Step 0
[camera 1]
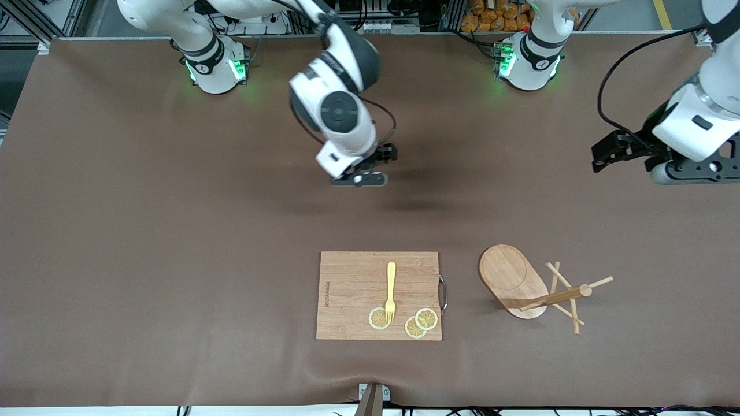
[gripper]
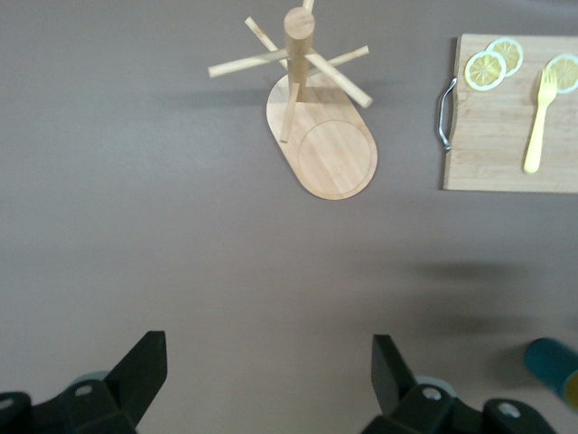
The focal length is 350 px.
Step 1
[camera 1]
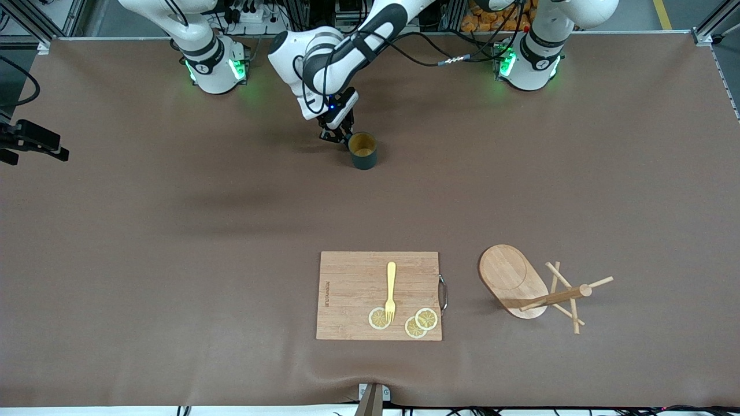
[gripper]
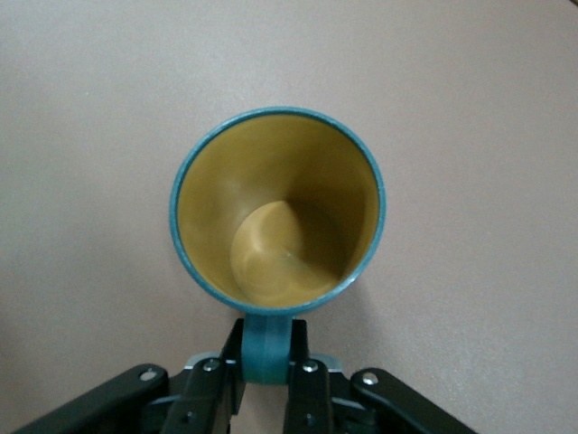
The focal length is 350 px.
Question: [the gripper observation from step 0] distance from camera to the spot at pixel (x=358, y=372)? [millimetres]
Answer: ~639 millimetres.

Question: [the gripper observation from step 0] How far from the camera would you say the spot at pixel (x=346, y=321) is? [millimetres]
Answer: ~623 millimetres.

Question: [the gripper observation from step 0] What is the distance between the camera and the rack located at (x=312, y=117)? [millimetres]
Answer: ~561 millimetres.

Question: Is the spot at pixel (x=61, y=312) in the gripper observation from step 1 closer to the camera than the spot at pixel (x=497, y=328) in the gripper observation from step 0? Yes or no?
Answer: Yes.

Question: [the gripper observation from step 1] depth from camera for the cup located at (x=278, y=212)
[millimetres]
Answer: ~217 millimetres.

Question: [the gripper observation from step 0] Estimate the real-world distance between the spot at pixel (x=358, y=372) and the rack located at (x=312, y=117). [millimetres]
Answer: ~457 millimetres.

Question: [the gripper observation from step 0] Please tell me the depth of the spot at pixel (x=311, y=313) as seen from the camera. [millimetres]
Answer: ~621 millimetres.

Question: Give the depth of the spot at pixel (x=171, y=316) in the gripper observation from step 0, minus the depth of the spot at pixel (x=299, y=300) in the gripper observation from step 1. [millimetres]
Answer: 427 millimetres.

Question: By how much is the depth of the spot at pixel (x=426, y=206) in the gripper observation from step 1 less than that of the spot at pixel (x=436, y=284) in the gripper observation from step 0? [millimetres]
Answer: 383 millimetres.

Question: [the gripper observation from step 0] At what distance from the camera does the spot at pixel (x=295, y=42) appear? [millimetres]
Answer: ~286 millimetres.

